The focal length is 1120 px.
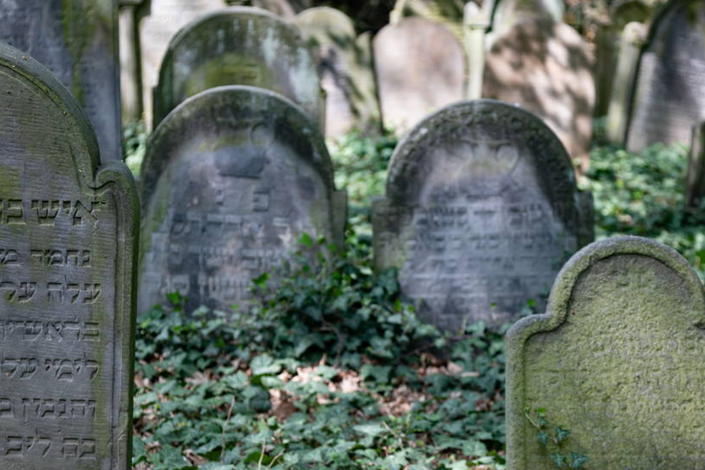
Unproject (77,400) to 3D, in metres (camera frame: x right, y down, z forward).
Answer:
(-1.00, 0.60, 4.01)

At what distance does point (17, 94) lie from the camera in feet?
12.5

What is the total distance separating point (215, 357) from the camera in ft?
20.8

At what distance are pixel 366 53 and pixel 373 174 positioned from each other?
6.31ft

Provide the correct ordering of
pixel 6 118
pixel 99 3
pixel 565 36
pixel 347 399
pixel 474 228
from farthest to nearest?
pixel 565 36 > pixel 99 3 > pixel 474 228 > pixel 347 399 > pixel 6 118

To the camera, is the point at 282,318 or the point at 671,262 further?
the point at 282,318

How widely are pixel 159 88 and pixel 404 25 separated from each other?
4.05 m

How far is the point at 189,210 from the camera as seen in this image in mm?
6763

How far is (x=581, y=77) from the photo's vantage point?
35.0 ft

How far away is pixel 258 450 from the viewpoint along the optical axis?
16.8 feet

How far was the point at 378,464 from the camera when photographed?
5.09 m

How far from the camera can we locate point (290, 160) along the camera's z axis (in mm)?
6785

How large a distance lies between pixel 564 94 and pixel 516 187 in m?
4.04

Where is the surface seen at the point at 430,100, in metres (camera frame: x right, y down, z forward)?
(0.85, -1.46, 12.26)

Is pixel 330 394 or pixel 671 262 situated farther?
pixel 330 394

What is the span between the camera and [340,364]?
633 centimetres

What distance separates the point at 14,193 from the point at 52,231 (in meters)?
0.19

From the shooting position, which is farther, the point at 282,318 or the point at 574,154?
the point at 574,154

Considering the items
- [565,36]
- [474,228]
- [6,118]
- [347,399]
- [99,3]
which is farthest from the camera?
[565,36]

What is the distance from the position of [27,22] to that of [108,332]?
17.7ft

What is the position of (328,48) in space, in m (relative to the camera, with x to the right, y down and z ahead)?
(-0.26, -1.97, 11.84)

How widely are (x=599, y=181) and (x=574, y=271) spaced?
655cm

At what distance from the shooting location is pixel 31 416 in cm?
403
